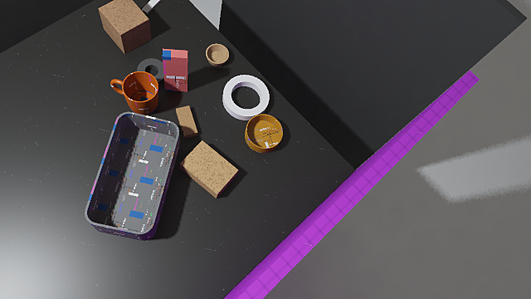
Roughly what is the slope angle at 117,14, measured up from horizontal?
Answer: Around 0°
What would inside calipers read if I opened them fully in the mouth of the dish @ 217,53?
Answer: Around 0.052 meters
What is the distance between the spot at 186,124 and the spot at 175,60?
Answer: Around 0.160 meters
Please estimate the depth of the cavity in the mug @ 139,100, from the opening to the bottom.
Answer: Around 0.080 meters
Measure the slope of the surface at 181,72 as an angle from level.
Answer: Around 90°
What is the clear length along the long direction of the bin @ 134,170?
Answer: Around 0.244 meters
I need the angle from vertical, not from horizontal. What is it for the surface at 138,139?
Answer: Around 90°
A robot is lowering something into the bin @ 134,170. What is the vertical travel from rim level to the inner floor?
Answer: Around 0.074 meters
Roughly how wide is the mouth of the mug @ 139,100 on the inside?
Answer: Around 0.073 meters
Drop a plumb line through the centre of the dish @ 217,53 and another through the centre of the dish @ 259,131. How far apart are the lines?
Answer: Around 0.239 meters
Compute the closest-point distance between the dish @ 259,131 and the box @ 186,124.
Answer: Around 0.112 meters
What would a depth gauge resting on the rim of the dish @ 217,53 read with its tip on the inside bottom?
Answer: Around 0.020 meters
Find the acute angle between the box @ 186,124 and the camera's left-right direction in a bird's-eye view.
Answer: Around 71°
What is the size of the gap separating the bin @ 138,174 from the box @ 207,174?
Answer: Around 0.014 meters
